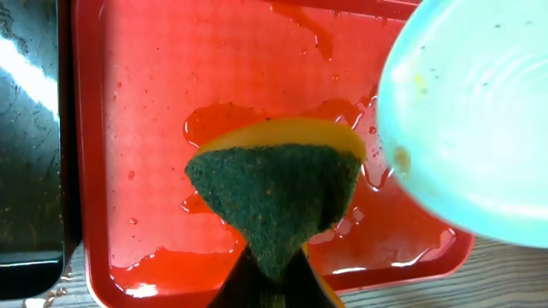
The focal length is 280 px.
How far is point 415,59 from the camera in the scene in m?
0.177

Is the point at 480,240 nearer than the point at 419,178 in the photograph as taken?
No

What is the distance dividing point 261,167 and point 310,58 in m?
0.217

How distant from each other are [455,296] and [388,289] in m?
0.104

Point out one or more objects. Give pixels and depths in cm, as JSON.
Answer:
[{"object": "black pan", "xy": [31, 128], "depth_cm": 21.5}, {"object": "sponge", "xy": [274, 201], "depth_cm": 7.4}]

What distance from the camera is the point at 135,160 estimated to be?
9.35 inches

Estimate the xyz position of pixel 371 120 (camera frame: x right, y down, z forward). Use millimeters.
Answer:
(101, -36, 290)

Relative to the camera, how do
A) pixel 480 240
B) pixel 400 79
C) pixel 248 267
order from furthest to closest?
1. pixel 480 240
2. pixel 400 79
3. pixel 248 267

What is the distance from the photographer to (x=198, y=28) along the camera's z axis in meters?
0.238

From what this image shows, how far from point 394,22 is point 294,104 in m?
0.137

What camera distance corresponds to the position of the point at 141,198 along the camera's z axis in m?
0.242

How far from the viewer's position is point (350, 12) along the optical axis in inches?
10.61

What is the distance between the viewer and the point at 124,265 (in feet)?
0.802

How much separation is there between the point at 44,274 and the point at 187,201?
122mm

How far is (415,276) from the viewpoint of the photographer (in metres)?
0.315

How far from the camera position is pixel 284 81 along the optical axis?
0.860 ft

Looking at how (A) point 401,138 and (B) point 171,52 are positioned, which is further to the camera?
(B) point 171,52

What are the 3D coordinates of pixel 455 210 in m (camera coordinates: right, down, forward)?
(0.135, 0.042, 0.206)
